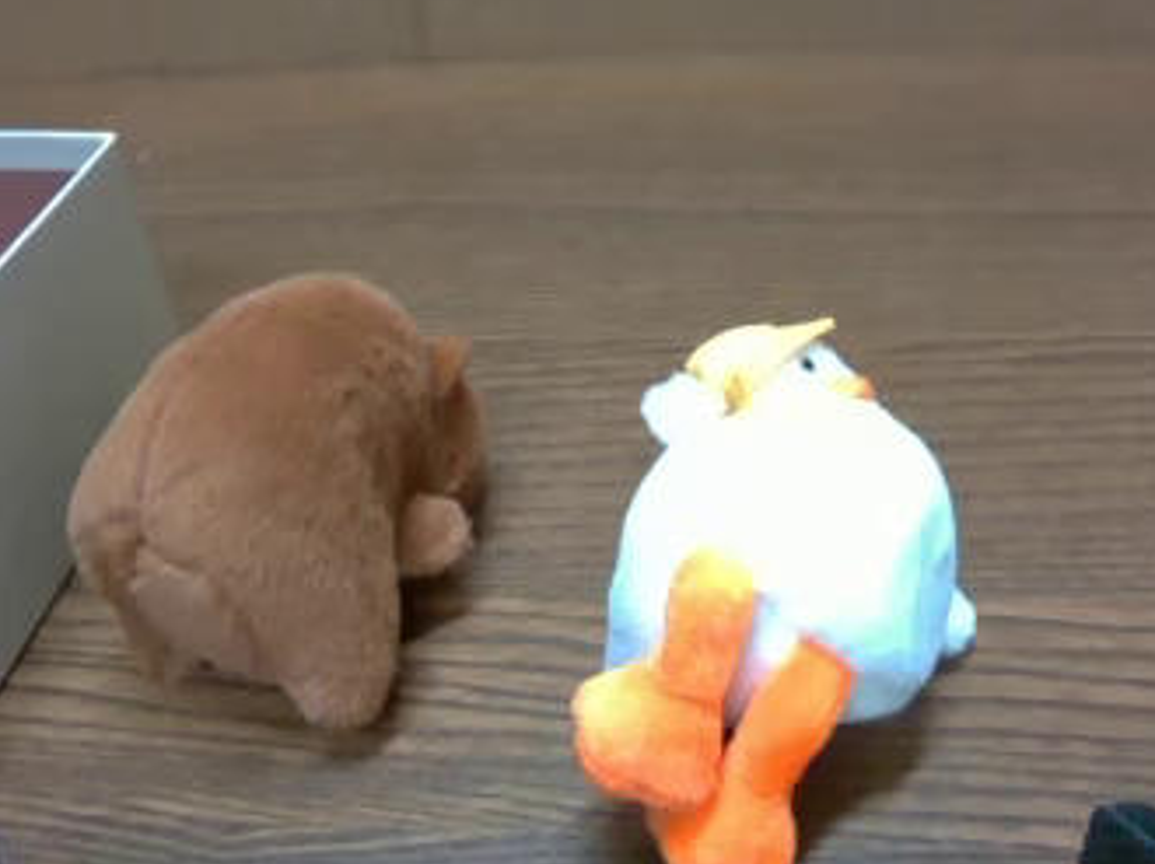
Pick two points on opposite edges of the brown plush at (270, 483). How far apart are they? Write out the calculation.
Physical size ≈ 8.9 cm
Edge pixels: (124, 402), (433, 573)
Apparent size = sqrt((433 - 124)^2 + (573 - 402)^2) = 353 px
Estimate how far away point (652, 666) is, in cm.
23.5
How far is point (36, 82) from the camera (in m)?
0.621
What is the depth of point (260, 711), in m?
0.292
